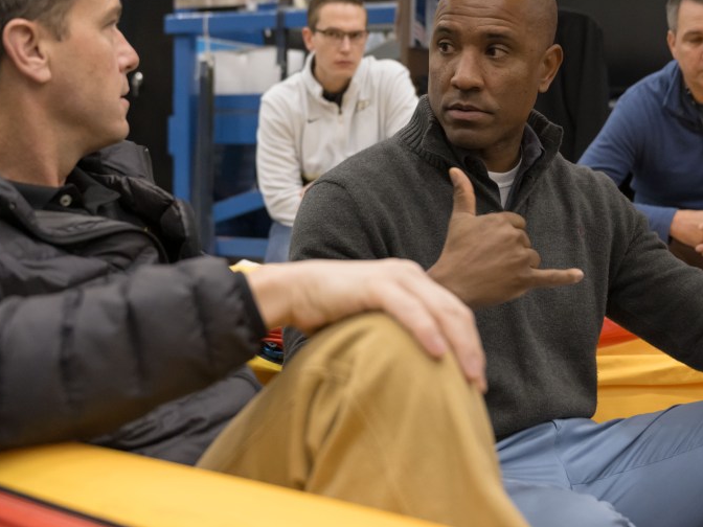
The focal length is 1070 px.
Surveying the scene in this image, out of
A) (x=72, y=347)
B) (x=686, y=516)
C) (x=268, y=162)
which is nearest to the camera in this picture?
(x=72, y=347)

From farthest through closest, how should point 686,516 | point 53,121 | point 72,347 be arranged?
point 686,516
point 53,121
point 72,347

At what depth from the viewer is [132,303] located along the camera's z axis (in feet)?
3.02

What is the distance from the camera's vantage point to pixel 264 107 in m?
4.14

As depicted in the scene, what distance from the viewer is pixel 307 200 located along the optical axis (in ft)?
5.02

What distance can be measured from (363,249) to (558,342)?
1.09 feet

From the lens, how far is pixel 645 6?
172 inches

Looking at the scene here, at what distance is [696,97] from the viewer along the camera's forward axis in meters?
3.07

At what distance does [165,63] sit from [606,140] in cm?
316

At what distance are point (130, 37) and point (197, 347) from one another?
510 centimetres

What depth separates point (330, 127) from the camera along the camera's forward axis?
4083 millimetres

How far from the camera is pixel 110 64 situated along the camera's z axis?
1258 millimetres

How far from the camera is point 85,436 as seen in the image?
3.40ft

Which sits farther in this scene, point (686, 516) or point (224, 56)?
point (224, 56)

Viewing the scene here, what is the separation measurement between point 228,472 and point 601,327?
81 cm

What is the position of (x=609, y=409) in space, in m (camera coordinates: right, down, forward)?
(0.44, 0.25, 1.87)

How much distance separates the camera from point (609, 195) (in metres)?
1.71

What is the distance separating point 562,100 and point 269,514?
10.1ft

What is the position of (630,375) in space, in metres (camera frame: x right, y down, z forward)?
(0.48, 0.19, 1.88)

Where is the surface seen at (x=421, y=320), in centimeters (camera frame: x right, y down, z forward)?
(6, 5, 94)

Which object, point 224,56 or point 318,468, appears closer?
point 318,468

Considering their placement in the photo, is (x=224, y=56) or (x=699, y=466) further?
(x=224, y=56)

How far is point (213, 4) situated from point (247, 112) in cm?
63
